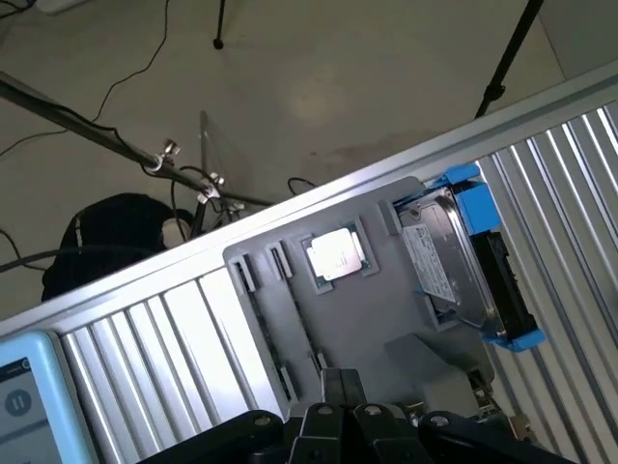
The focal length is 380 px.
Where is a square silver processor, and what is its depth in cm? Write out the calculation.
Position in the image: (337, 256)
Endpoints: (311, 263), (361, 245)
Apparent span = √((361 - 311)² + (263 - 245)²) = 53 px
Physical span ≈ 5.0 cm
Distance = focal length × physical span / apparent span = 380 × 5.0 / 53 = 35.8 cm
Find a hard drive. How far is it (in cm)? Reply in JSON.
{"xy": [446, 266], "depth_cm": 26.6}
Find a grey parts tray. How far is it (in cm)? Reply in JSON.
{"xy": [385, 308], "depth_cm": 36.9}
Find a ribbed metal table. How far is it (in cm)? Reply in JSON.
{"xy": [145, 339], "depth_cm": 37.6}
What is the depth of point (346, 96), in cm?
126.6
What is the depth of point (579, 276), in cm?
37.7
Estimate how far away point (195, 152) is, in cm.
125.5
